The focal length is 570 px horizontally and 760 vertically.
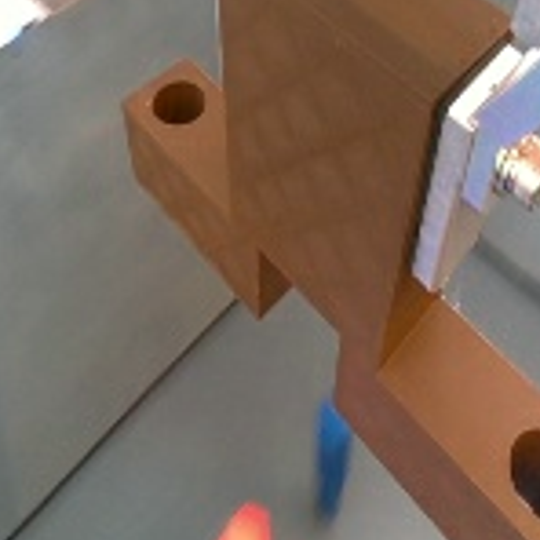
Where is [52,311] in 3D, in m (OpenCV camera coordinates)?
(-0.150, 0.022, 0.405)

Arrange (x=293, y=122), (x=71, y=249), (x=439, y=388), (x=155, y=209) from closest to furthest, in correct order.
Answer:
(x=293, y=122), (x=439, y=388), (x=71, y=249), (x=155, y=209)

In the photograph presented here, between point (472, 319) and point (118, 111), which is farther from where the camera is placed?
point (472, 319)

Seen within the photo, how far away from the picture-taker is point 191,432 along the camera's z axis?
43.0 centimetres

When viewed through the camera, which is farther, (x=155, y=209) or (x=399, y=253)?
(x=155, y=209)

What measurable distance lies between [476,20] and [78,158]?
344mm

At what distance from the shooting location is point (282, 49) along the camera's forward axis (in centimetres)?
13.4

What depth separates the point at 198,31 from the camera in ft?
1.507

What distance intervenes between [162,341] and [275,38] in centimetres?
33.3

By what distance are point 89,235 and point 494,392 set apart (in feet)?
1.060

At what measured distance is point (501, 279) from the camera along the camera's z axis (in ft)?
1.571

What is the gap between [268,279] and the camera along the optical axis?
20.3cm

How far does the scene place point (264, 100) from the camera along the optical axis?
149 mm

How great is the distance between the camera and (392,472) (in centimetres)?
18.3

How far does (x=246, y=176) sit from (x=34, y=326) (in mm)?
278

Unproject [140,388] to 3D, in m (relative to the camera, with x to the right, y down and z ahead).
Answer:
(-0.097, 0.067, 0.438)

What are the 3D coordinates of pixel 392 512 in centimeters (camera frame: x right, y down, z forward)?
(8.5, 12.6, 39.1)

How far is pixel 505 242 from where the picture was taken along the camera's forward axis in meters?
0.478

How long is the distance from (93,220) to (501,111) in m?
0.359

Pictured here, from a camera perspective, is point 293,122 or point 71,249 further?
point 71,249

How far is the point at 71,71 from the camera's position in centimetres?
41.1

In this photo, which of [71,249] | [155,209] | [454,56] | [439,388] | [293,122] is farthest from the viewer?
[155,209]

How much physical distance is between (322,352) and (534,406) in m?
0.297
